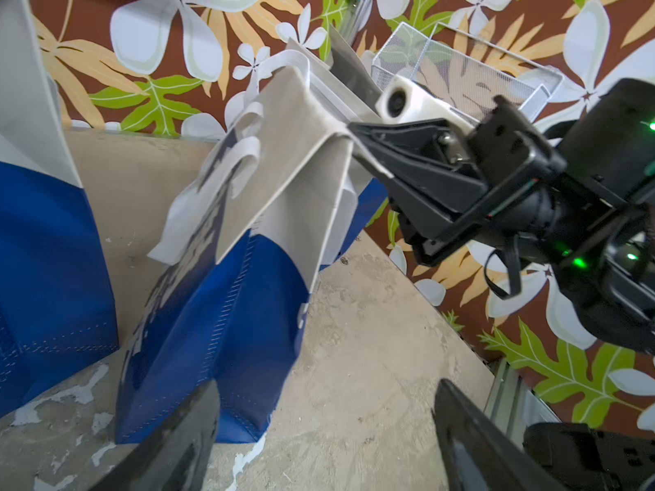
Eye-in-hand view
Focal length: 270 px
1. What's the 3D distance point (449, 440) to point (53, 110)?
~18.6 cm
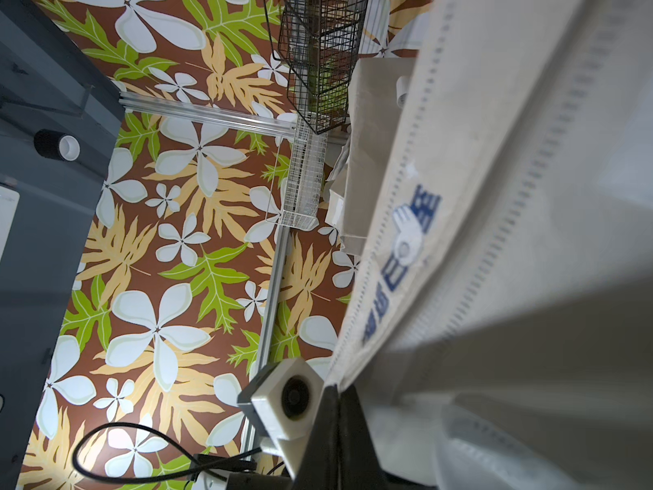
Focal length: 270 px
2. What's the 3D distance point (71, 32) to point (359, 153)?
~80.6 cm
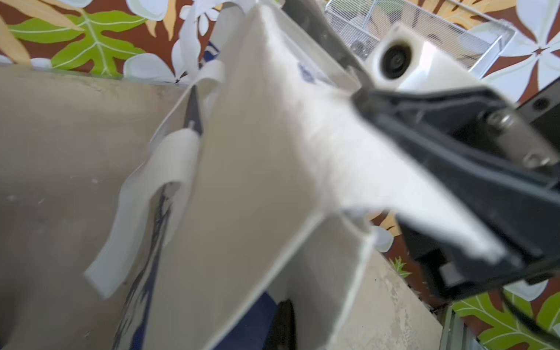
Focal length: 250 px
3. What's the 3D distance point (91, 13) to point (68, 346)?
~46.8 cm
